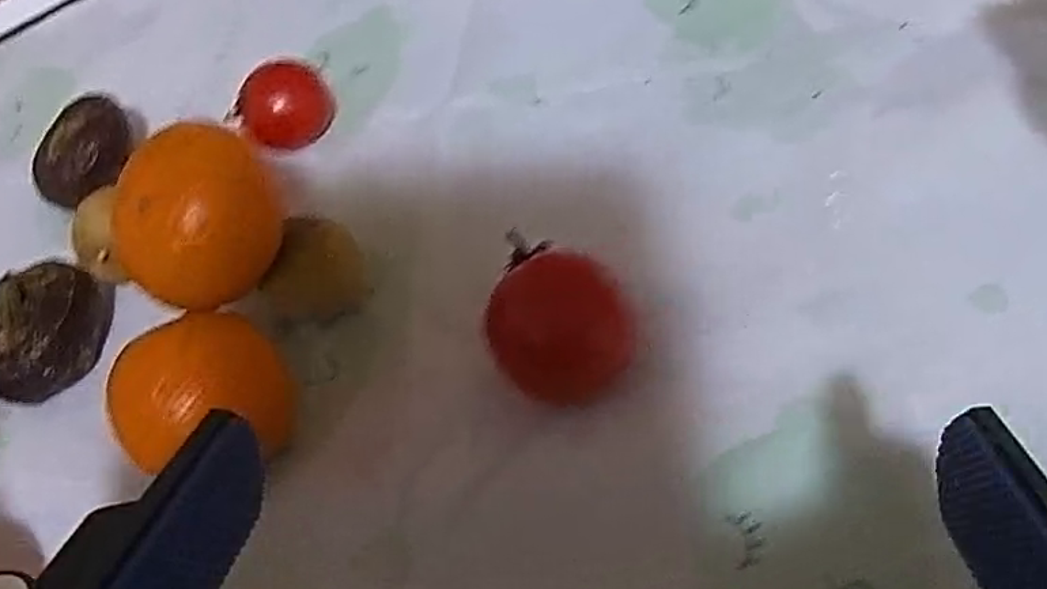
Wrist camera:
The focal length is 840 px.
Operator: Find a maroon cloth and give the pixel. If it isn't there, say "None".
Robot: None
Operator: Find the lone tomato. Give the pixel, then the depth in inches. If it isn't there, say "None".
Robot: x=560, y=324, 5.8 inches
